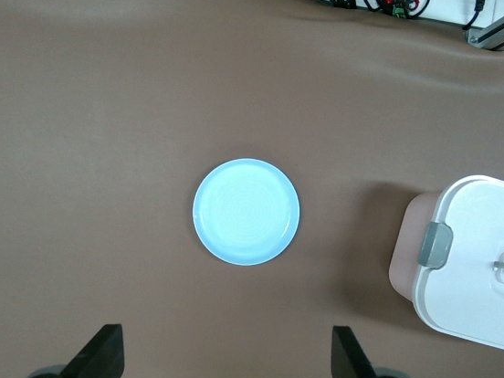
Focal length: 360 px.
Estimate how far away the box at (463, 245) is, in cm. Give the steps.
True size ≈ 23.3 cm
Edges: (463, 178), (463, 338)
Size in pixels = 338 - 178 = 160 px
Depth = focal length · true size / size in pixels = 360 · 23.3 / 160 = 52.4 cm
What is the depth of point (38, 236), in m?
0.607
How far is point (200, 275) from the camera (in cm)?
63.2
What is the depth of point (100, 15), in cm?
60.0
